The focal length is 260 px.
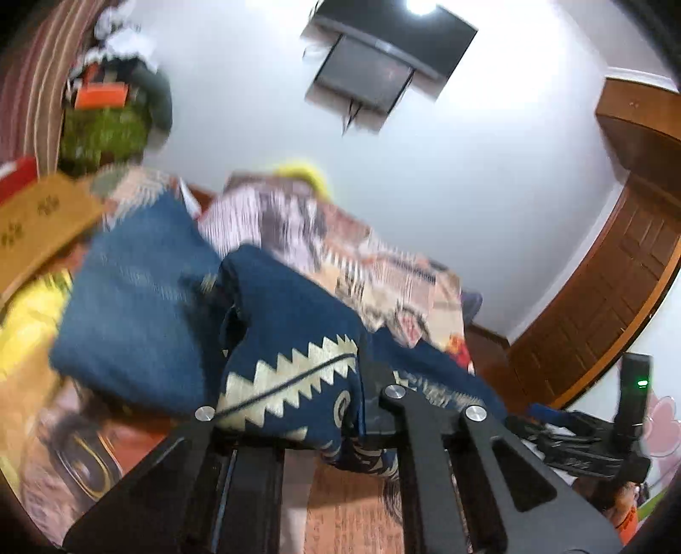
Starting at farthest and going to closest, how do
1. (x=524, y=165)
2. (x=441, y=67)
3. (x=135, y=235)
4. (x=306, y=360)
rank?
(x=524, y=165) → (x=441, y=67) → (x=135, y=235) → (x=306, y=360)

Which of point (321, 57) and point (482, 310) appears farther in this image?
point (482, 310)

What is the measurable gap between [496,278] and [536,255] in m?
0.388

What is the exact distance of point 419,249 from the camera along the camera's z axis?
1.552 meters

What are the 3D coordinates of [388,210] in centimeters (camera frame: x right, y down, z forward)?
(26.3, -36.0, 141.4)

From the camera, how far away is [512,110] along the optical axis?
1032mm

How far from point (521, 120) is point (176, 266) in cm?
173.1

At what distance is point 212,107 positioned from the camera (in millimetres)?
1046

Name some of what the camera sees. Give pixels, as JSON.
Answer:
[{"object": "brown wooden door", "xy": [605, 289]}]

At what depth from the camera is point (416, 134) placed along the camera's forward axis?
116.9 centimetres

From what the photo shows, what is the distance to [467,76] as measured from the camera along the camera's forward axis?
95.8cm

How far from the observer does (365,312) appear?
54.6 centimetres

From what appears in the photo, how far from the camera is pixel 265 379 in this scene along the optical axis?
0.223 ft

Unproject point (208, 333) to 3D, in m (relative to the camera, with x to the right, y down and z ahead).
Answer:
(-0.137, 0.060, 0.241)

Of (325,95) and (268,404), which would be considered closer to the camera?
(268,404)

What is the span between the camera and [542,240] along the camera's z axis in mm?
1492

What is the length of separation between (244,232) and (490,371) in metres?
1.875

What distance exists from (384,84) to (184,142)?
1.107 meters
